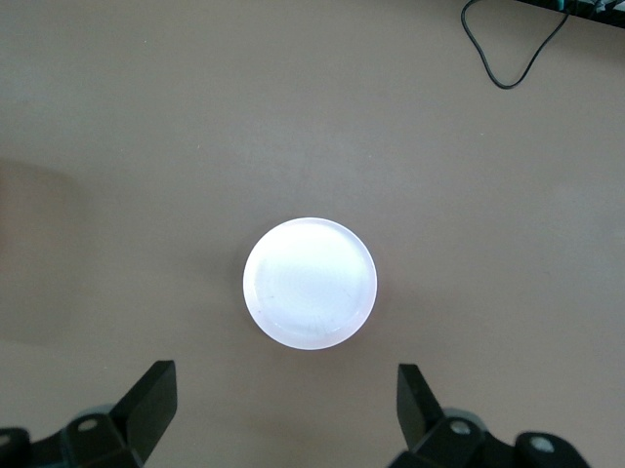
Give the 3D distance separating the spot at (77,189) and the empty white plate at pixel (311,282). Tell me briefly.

Roughly 14.1 inches in a straight line.

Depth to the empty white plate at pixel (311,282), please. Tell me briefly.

The empty white plate at pixel (311,282) sits about 21.1 inches away.

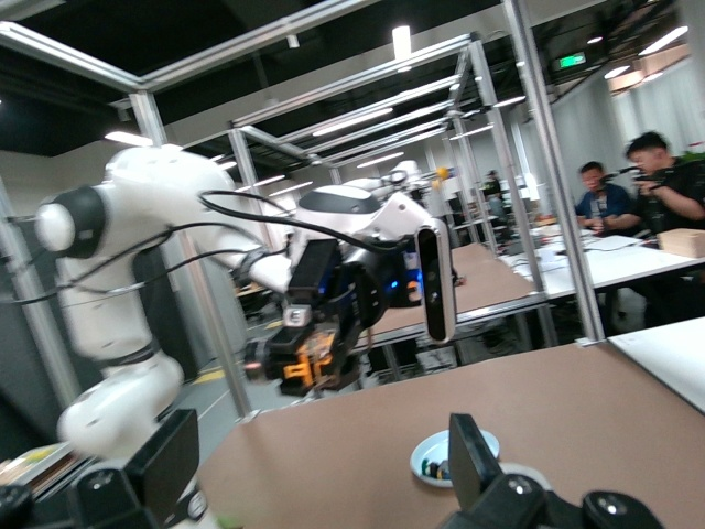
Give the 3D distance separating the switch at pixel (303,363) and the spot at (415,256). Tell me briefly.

Roughly 5.3 inches in a straight line.

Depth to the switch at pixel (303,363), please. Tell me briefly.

The switch at pixel (303,363) sits about 12.1 inches away.

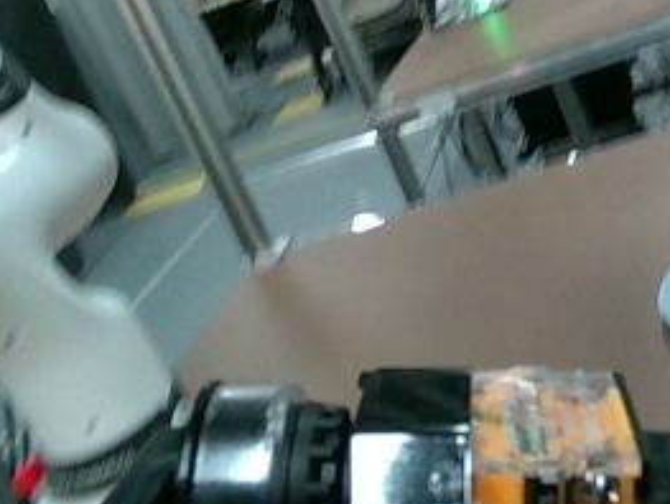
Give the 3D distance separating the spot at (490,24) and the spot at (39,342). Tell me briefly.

Roughly 76.9 inches in a straight line.

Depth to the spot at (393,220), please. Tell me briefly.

The spot at (393,220) sits about 58.3 inches away.

